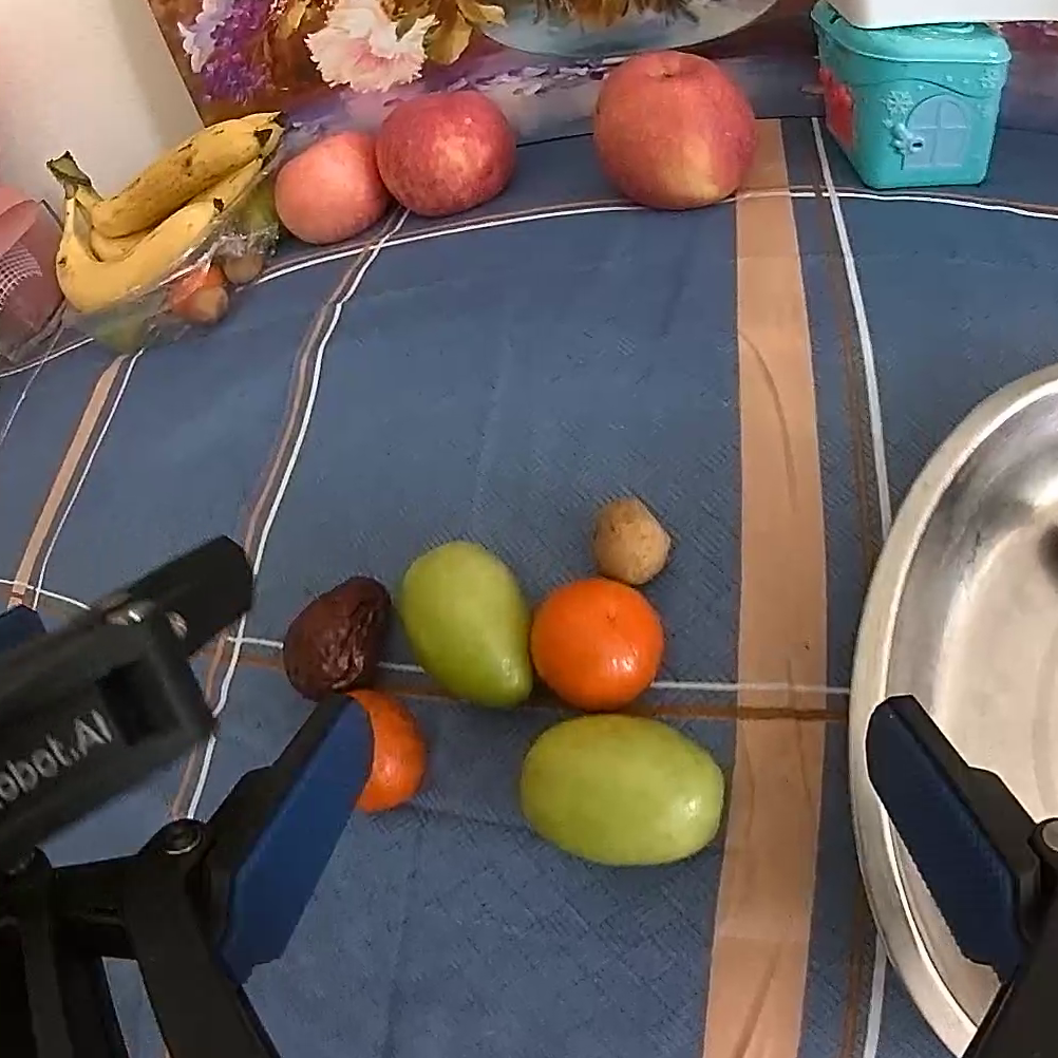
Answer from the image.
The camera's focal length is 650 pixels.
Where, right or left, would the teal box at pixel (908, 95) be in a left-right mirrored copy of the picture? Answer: left
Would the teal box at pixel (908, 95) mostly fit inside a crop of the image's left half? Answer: no
